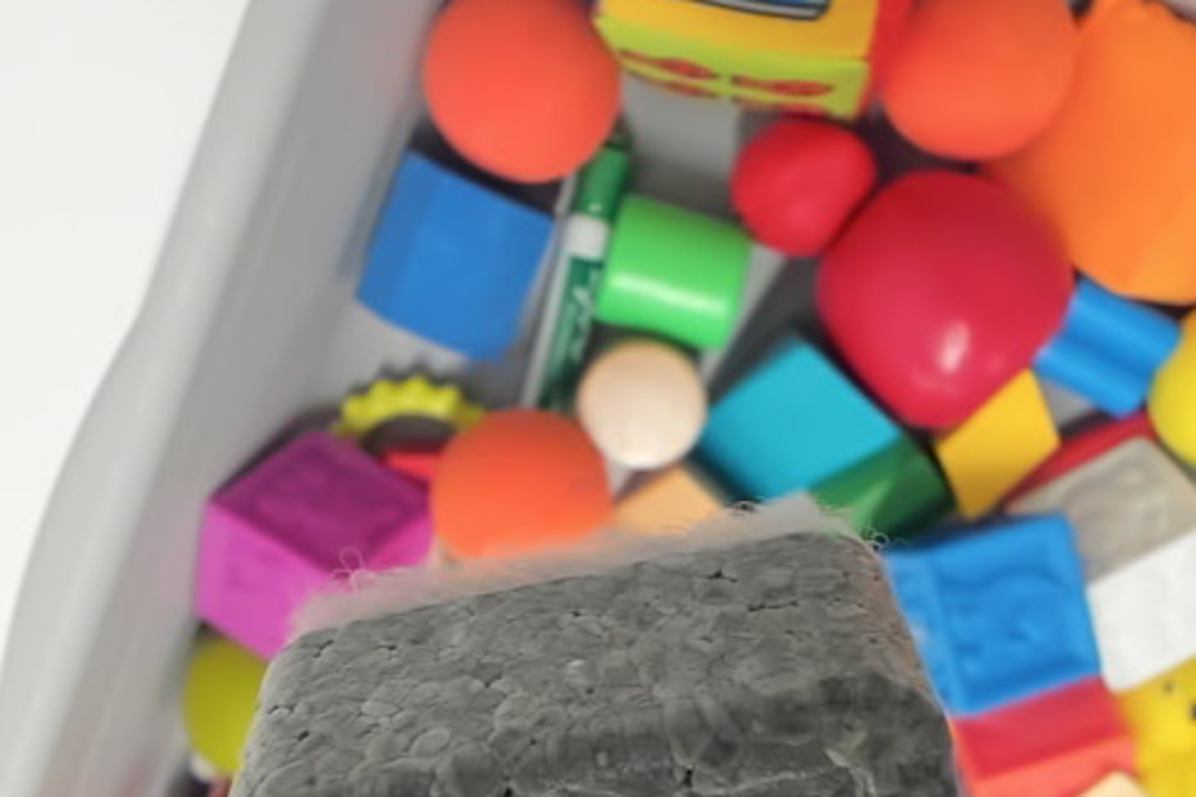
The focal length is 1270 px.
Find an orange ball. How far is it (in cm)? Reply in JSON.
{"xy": [519, 67], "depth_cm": 36.9}
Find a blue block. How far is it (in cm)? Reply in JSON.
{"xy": [458, 248], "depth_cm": 38.2}
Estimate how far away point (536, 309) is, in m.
0.446
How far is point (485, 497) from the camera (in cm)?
38.8
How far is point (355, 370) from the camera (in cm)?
44.0
